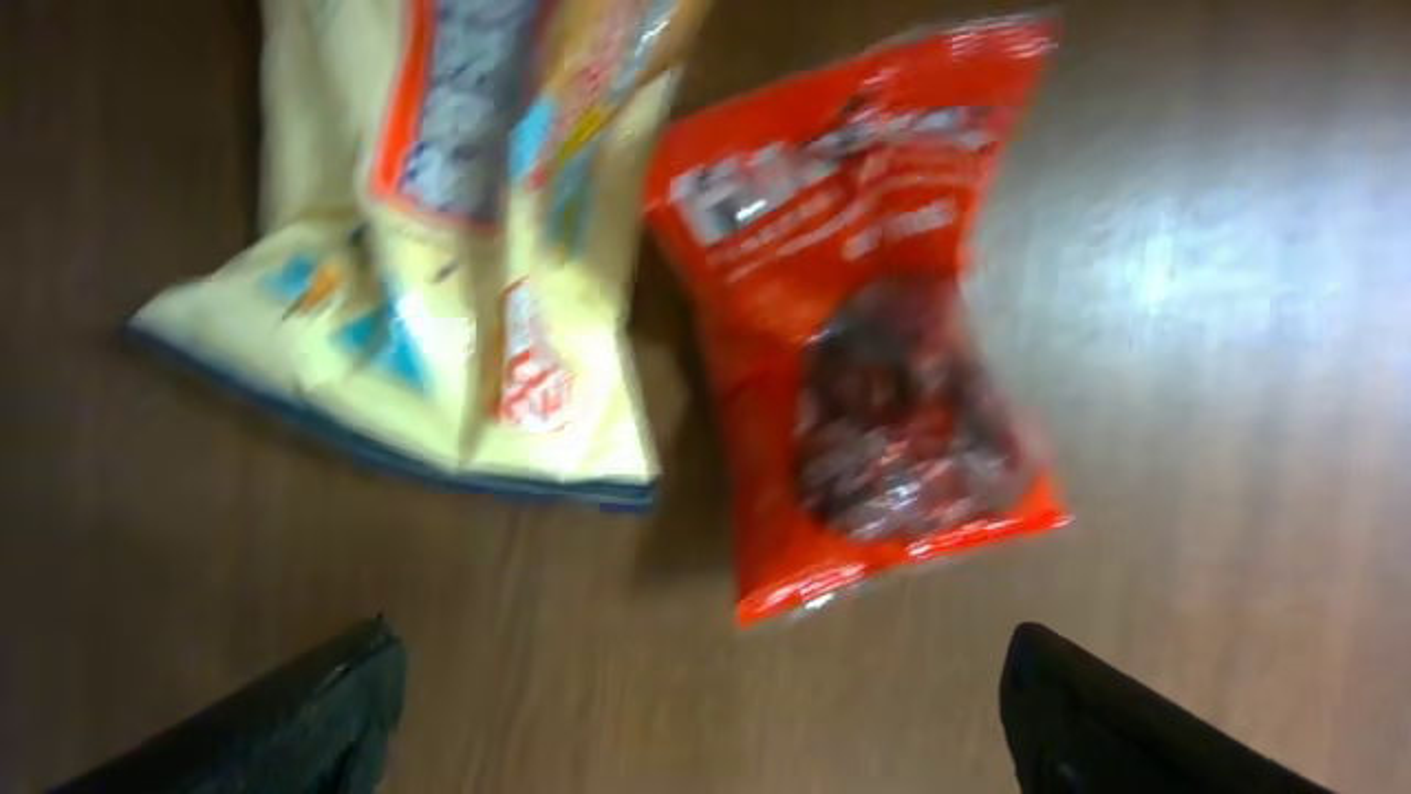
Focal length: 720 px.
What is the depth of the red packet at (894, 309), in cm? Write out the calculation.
Physical size ≈ 13.2 cm
Edge pixels: (839, 65), (950, 554)
Size in pixels = sqrt((950 - 839)^2 + (554 - 65)^2) = 501 px
Distance from the camera = focal length * physical size / size in pixels = 720 * 13.2 / 501 = 19.0 cm
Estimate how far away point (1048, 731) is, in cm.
8.2
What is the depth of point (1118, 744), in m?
0.069
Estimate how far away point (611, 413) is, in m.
0.194
